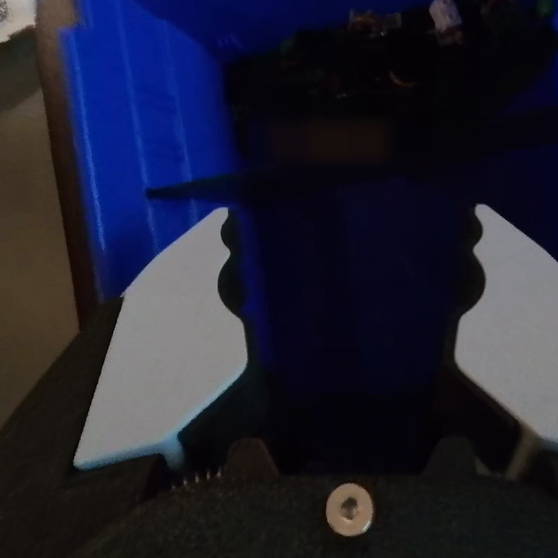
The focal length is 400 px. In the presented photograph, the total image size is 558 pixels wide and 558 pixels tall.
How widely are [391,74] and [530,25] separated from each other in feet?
0.234

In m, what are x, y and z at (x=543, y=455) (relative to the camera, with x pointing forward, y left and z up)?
(0.057, -0.040, -0.026)

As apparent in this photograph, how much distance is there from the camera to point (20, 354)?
0.300 meters

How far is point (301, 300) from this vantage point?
242 mm

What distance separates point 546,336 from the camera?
0.071 m

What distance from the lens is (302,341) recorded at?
24.6 centimetres

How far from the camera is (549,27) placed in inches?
6.35

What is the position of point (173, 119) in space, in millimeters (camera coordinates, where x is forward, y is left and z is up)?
(198, 48, 79)

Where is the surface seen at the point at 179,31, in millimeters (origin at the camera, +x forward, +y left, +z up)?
(204, 49, 129)

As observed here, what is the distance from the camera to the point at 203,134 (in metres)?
0.216

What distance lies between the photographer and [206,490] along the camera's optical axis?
5.8 centimetres

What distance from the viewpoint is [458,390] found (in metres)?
0.069

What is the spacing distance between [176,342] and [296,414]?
0.183 m

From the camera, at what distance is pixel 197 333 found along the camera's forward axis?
0.282 feet
